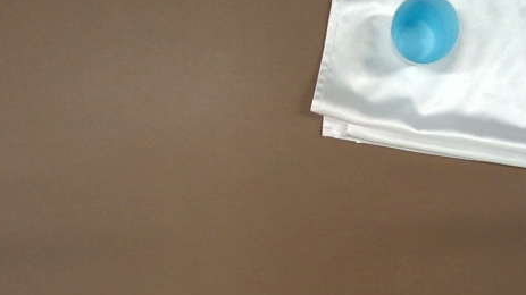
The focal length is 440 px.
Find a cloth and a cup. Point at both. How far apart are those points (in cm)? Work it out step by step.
Cloth: pixel (522, 50), depth ≈ 55.3 cm
Cup: pixel (426, 28), depth ≈ 53.0 cm
Gap across the image ≈ 12.8 cm
Depth gap = 55.3 − 53.0 = 2.3 cm
Total distance = √(gap across the image² + depth gap²) = √(12.8² + 2.3²) = 13.0 cm
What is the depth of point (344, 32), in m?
0.563
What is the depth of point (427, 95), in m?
0.564
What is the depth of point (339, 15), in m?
0.560
